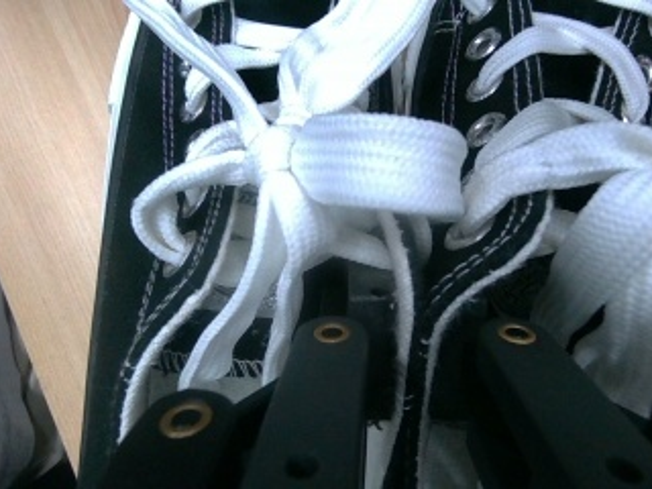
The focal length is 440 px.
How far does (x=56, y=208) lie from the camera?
0.822 feet

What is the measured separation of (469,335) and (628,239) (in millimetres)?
32

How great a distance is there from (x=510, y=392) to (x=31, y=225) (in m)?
0.267

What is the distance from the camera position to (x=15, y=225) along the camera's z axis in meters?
0.251

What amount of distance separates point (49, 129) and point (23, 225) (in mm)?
56

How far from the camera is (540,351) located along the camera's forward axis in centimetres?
6.7

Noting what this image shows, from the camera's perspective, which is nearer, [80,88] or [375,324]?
[375,324]

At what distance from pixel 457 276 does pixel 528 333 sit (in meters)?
0.017

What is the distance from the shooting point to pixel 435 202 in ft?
0.245

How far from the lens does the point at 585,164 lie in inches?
3.03

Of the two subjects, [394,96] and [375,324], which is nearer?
[375,324]

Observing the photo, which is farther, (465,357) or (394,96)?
(394,96)

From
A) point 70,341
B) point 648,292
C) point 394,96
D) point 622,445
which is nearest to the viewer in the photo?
point 622,445

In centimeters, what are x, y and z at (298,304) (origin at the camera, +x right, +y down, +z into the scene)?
(-0.5, 1.2, 9.1)

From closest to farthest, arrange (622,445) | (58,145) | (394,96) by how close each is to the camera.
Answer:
1. (622,445)
2. (394,96)
3. (58,145)

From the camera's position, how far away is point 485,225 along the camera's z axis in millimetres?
85

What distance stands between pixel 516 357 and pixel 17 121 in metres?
0.297

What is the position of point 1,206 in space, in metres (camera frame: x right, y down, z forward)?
(-0.178, -0.021, 0.253)

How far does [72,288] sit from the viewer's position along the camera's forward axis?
24.2 cm

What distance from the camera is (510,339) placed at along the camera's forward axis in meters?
0.070

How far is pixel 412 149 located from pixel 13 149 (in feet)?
0.880

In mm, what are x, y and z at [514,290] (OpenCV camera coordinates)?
(38, 9, 87)

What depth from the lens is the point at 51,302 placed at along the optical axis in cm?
24.1
